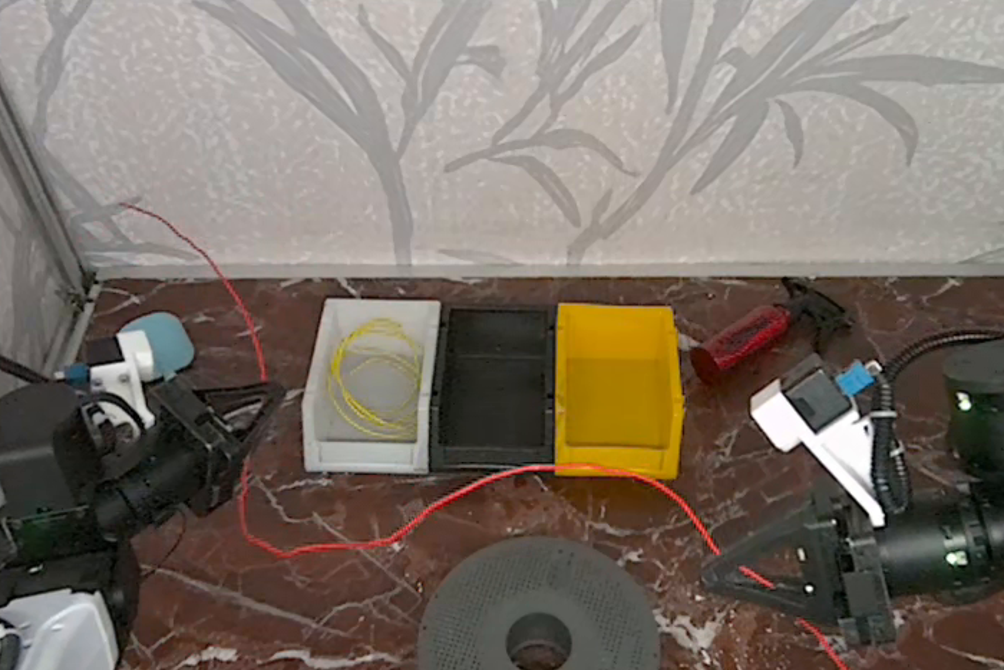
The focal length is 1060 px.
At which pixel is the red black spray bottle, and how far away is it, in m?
(732, 340), 1.127 m
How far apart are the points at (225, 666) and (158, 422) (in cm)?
29.0
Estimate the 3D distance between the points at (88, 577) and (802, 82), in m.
0.83
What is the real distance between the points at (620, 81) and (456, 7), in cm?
18.6
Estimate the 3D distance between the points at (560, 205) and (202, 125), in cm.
40.0
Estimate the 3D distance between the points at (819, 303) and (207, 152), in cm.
69.8
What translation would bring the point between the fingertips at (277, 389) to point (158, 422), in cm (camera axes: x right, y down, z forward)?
-6.6, 2.2, -7.6
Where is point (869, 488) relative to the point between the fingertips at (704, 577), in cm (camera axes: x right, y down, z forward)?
7.9, -5.9, -5.8
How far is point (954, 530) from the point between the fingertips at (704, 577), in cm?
14.2
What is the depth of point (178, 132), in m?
1.13
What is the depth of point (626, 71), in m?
1.08
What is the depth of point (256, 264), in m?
1.28
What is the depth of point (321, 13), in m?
1.02
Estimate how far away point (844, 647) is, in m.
0.95
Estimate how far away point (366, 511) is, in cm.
103.9
